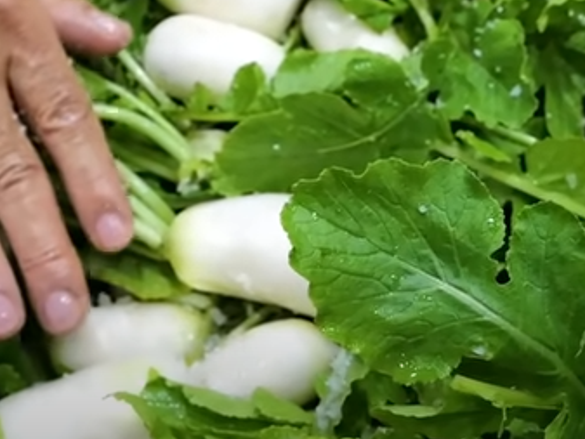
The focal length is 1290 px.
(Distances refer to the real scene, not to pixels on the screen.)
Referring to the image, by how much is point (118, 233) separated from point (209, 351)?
48mm

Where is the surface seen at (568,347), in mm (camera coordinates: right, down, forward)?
(67, 31, 319)

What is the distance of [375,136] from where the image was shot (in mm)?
392

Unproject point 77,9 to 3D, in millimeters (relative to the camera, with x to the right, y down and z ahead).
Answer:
(-73, -71, 433)

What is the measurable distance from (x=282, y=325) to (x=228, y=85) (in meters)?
0.09

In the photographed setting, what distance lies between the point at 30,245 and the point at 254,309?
8 cm

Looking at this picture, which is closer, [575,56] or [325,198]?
[325,198]

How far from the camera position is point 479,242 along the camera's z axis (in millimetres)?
305

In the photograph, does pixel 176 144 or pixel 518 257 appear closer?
pixel 518 257

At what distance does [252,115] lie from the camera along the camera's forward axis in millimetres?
412

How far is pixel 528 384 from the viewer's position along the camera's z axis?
0.33m

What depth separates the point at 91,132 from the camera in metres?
0.42

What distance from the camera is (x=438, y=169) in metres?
0.30

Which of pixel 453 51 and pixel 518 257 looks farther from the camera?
pixel 453 51

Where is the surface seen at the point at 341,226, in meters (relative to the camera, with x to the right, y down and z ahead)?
(0.01, 0.00, 0.30)

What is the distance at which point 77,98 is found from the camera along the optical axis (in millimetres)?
420

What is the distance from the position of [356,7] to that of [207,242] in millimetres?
102

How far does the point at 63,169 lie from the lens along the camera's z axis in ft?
1.38

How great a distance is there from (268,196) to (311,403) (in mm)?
66

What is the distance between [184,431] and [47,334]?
0.07 m

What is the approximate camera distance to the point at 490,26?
16.6 inches
